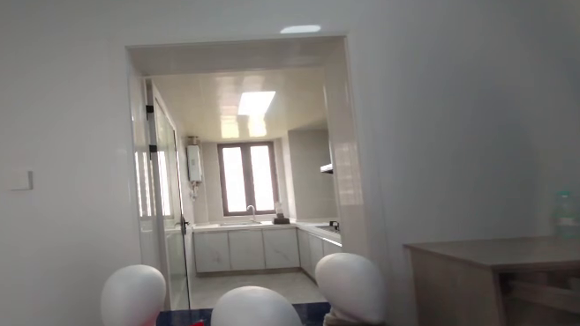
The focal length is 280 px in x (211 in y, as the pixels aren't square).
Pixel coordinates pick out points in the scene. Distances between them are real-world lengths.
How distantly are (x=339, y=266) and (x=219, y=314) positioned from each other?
0.38 m

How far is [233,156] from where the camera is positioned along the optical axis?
4532 mm

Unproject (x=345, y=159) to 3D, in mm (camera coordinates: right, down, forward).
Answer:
(217, -14, 1242)

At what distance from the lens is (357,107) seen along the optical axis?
1.16 m

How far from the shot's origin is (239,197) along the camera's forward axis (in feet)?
15.11

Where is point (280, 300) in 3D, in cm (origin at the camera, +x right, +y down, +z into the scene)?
(-1.3, 32.7, 47.0)

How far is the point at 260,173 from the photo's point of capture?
463.7 cm

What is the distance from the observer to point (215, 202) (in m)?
4.25

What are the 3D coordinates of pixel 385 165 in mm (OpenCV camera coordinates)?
(337, 22, 1145)

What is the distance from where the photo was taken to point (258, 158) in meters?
4.57

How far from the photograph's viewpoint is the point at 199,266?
3627 mm

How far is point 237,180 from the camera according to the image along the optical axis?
4.56m

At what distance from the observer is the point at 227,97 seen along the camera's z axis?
3193 mm
